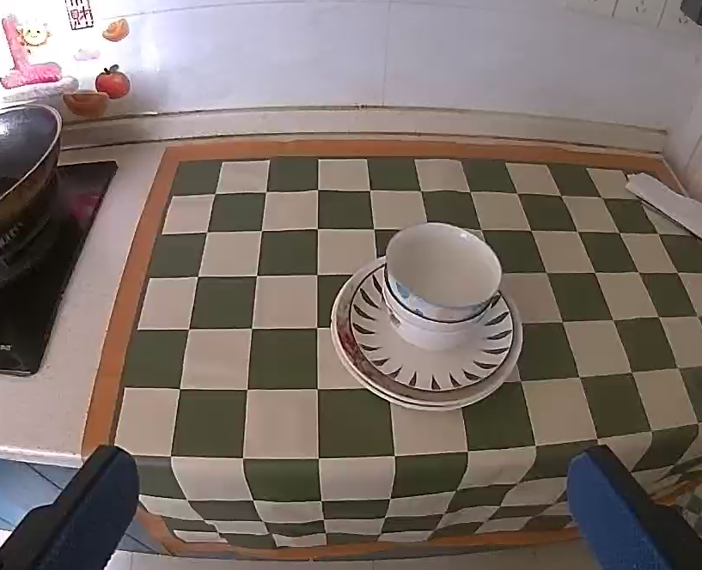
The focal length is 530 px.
(1) What depth would a depth sensor at the camera report for the desk at column 261, row 365?
A) 58.0cm
B) 87.4cm
Solution: A
(2) What's the camera's distance to the spot at column 235, row 369?
A) 57.6cm
B) 118.9cm
Solution: A
(3) Tell me the distance from the viewpoint to the spot at column 350, row 332.
A) 208.8cm
B) 55.6cm
C) 107.8cm
D) 28.7cm
Solution: B
(4) The desk at column 261, row 365 and the spot at column 350, row 332: distance?
A) 10.9cm
B) 6.3cm
Solution: A
(5) What is the depth value of the spot at column 57, row 240?
A) 70.4cm
B) 116.8cm
C) 42.5cm
D) 193.8cm
Solution: A
(6) How far would I have to move to get from the spot at column 235, row 369 to the spot at column 682, row 100 in a straight line?
A) 87.6cm
B) 46.1cm
C) 24.2cm
D) 12.8cm
Solution: A
